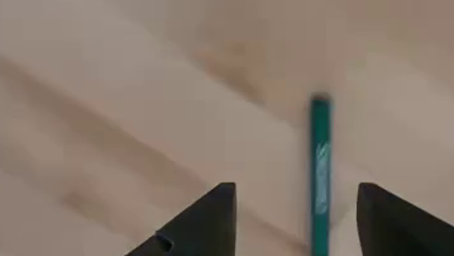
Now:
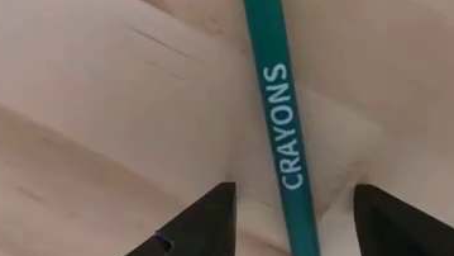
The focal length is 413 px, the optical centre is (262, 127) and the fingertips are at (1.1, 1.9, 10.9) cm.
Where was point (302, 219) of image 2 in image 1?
[321, 232]
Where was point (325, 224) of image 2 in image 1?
[336, 235]
